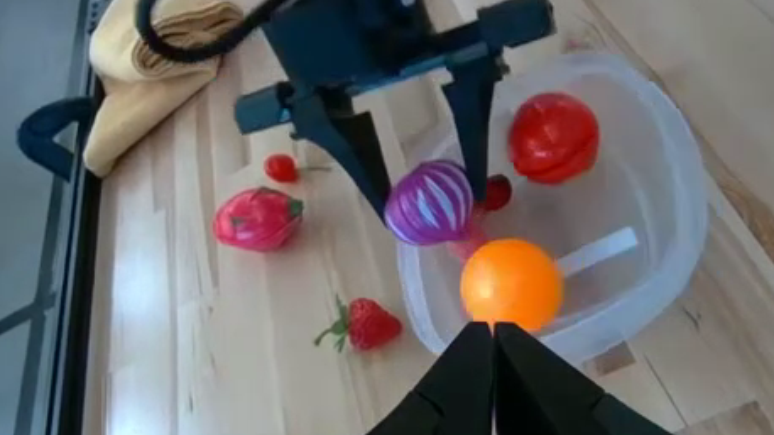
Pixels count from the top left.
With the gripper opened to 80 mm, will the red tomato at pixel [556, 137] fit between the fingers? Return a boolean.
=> True
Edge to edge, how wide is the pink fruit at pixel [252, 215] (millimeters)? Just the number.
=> 57
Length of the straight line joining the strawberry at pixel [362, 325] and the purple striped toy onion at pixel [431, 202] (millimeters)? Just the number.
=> 106
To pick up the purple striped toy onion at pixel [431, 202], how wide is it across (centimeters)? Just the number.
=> 4.7
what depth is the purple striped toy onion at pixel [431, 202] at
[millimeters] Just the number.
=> 279
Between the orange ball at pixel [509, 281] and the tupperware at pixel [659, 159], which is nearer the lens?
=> orange ball
